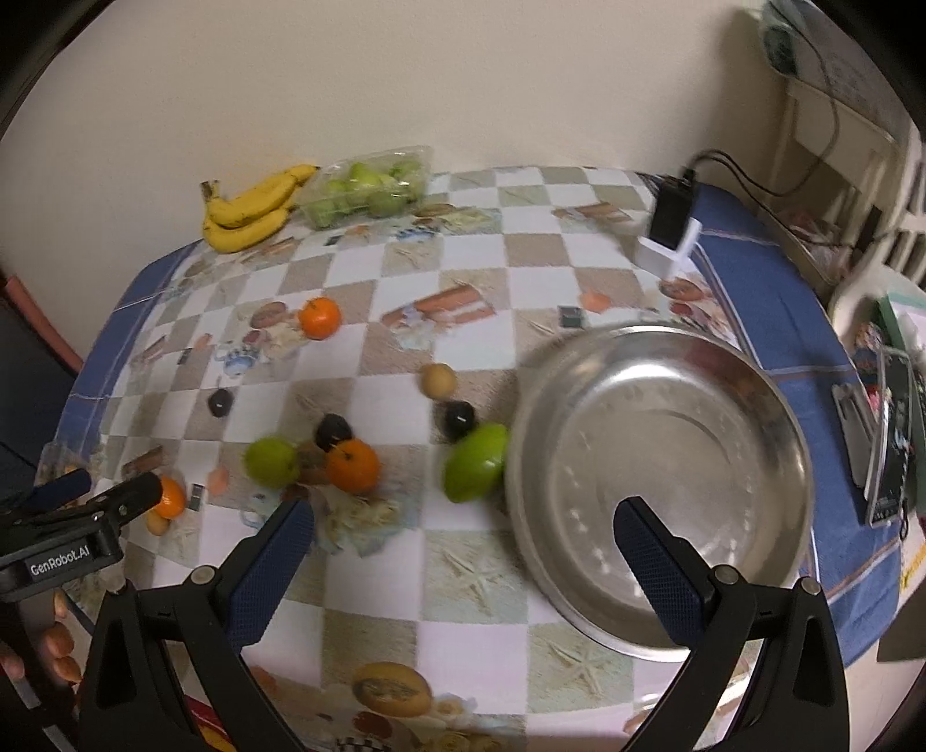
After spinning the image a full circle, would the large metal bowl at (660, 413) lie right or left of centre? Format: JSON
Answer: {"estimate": "right"}
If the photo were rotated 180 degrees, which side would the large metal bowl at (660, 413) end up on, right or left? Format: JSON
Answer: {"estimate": "left"}
